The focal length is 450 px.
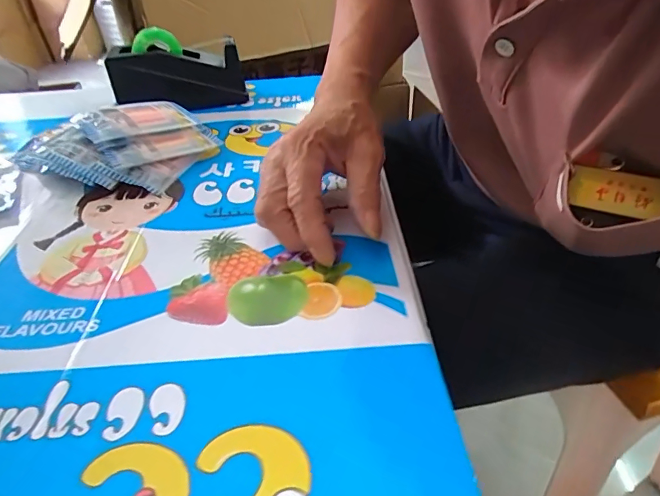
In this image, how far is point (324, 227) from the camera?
0.29 meters

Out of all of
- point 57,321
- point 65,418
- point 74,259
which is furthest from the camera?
point 74,259

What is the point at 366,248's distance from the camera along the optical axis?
1.026 ft

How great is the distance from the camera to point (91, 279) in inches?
11.71

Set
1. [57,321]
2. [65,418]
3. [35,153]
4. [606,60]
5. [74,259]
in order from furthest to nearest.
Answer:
1. [35,153]
2. [74,259]
3. [57,321]
4. [65,418]
5. [606,60]

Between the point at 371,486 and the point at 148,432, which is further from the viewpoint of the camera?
the point at 148,432

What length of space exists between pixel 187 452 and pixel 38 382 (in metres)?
0.10

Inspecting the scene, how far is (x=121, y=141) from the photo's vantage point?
399 millimetres

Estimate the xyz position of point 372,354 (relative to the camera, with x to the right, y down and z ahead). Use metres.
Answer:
(0.023, 0.057, 0.241)

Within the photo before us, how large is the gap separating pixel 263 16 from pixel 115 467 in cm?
74.8

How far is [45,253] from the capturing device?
322mm

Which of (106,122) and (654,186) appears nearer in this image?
(654,186)

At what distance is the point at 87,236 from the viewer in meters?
0.34

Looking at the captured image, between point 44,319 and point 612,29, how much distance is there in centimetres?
32.9

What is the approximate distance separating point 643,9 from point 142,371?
277 millimetres

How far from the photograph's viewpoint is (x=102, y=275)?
30.2 cm

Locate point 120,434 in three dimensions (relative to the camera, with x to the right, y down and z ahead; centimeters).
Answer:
(-9.8, 8.7, 20.9)

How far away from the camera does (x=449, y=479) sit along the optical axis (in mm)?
187

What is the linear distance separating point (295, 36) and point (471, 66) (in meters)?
0.55

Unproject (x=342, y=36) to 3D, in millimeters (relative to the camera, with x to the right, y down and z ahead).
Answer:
(10, -181, 385)

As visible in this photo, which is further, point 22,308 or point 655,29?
point 22,308

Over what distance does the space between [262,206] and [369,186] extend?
0.07m

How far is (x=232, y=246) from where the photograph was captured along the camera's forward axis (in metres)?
0.33
